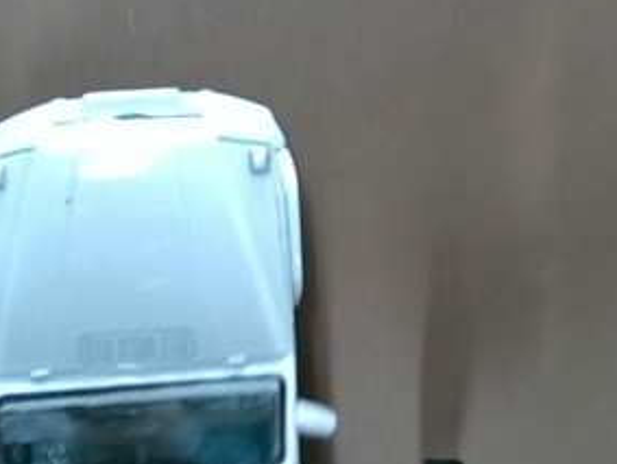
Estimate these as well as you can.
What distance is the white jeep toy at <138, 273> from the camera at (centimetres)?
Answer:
13 cm
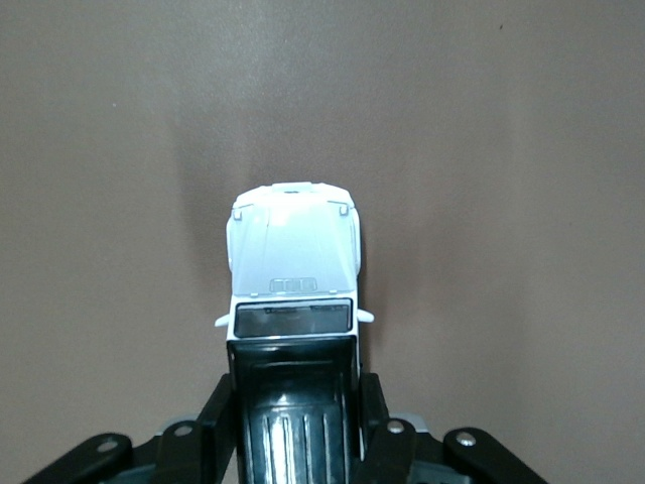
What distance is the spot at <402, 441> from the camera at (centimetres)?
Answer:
11 cm
